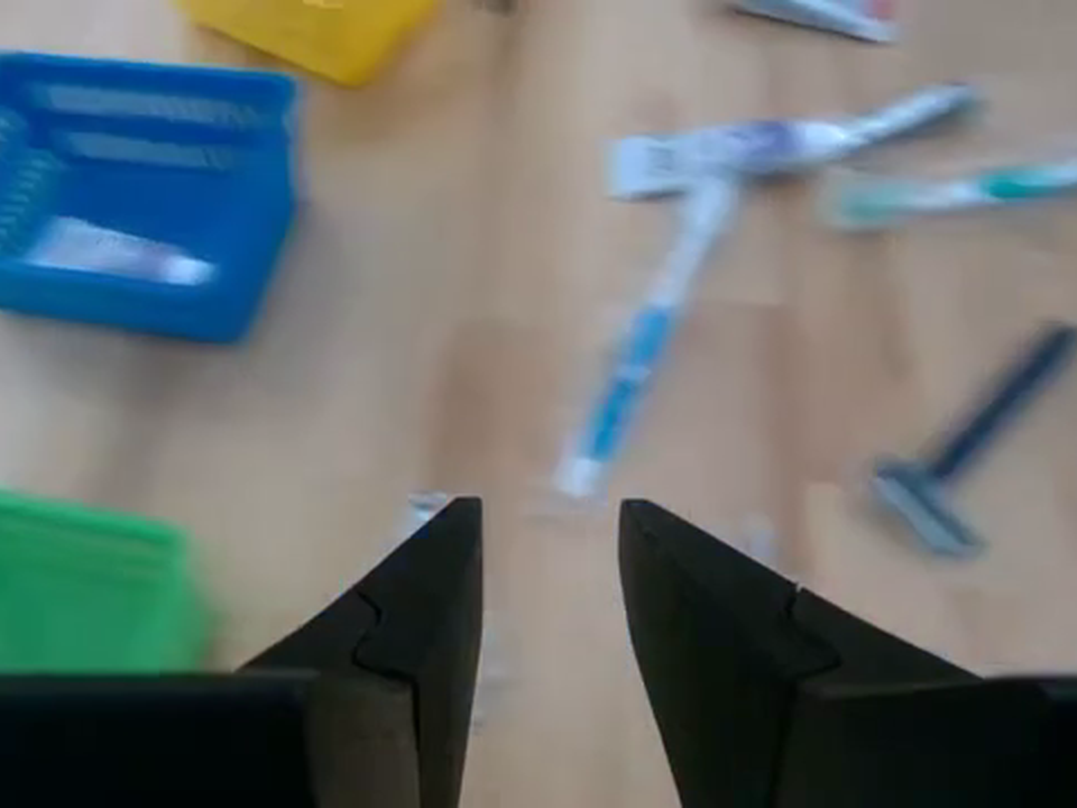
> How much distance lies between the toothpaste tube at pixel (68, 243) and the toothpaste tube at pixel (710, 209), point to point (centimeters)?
roughly 28.6 cm
